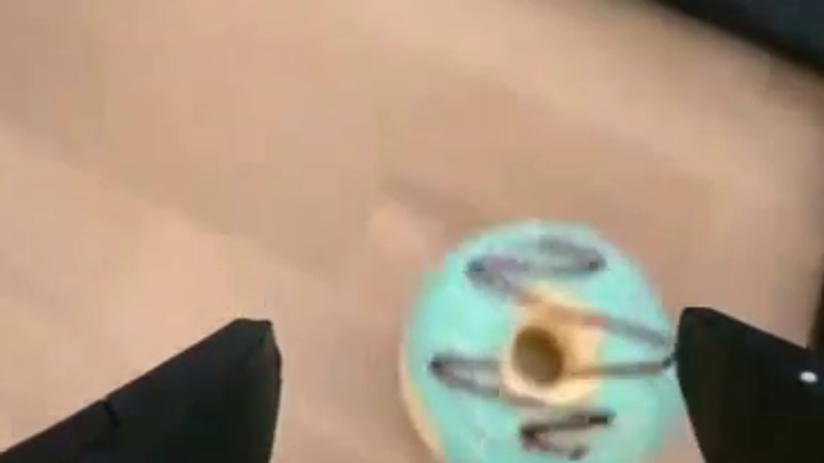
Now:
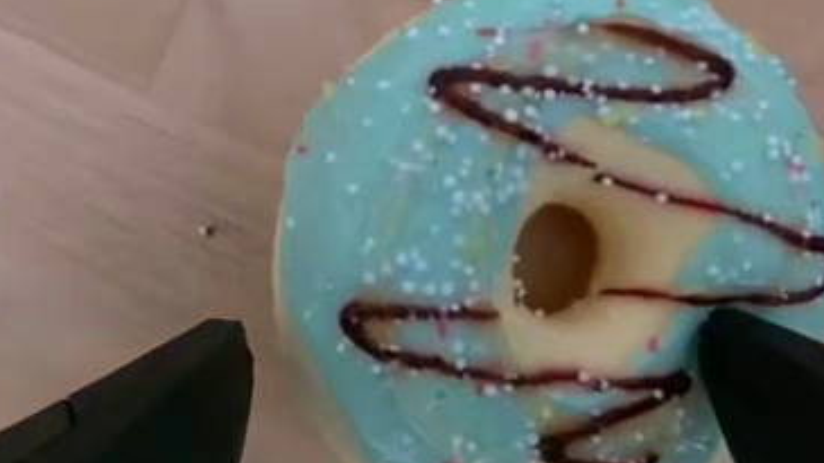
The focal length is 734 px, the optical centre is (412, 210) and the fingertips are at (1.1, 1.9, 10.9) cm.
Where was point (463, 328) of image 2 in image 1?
[482, 370]
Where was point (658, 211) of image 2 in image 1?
[580, 326]
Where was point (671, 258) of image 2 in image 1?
[592, 350]
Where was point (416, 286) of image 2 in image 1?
[461, 353]
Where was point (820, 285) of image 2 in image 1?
[669, 358]
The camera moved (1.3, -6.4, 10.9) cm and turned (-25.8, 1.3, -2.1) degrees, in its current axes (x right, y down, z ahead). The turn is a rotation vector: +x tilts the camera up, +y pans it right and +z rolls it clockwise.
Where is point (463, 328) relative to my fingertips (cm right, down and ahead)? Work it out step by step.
In image 1: (482, 370)
Lens distortion: small
Without the rotation = (482, 370) rotated by (25.8, -1.3, 2.1) degrees = (465, 36)
Parallax in y = 36 - 328 = -292 px
Pixels from centre = 36 - 210 = -174 px
Depth = (focal length * move down - pixels from centre * move ahead) / parallax = (734 * (-6.4) - (-174) * 10.9) / (-292) = (-4697.6 - (-1896.6)) / (-292) = -2801 / (-292) = 9.6 cm
Right of the camera = (x - centre x) * depth / focal length = (463 - 412) * 9.6 / 734 = 0.7 cm
Down from the camera = (y - centre y) * depth / focal length = (328 - 210) * 9.6 / 734 = 1.5 cm
Offset = (right, down, depth) - fingertips = (0.7, 1.5, 9.6) - (1.1, 1.9, 10.9) = (-0.4, -0.4, -1.3) cm
If I closed now, would that point be between the fingertips? yes
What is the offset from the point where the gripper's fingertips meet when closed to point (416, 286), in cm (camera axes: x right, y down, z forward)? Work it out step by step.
In image 1: (461, 353)
Lens distortion: small
Without the rotation = (461, 353) rotated by (25.8, -1.3, 2.1) degrees = (445, 18)
Parallax in y = 18 - 286 = -268 px
Pixels from centre = 18 - 210 = -192 px
Depth = (focal length * move down - pixels from centre * move ahead) / parallax = (734 * (-6.4) - (-192) * 10.9) / (-268) = (-4697.6 - (-2092.8)) / (-268) = -2604.8 / (-268) = 9.7 cm
Right of the camera = (x - centre x) * depth / focal length = (416 - 412) * 9.7 / 734 = 0.1 cm
Down from the camera = (y - centre y) * depth / focal length = (286 - 210) * 9.7 / 734 = 1.0 cm
Offset = (right, down, depth) - fingertips = (0.1, 1.0, 9.7) - (1.1, 1.9, 10.9) = (-1.0, -0.9, -1.2) cm
If I closed now, would that point be between the fingertips? maybe
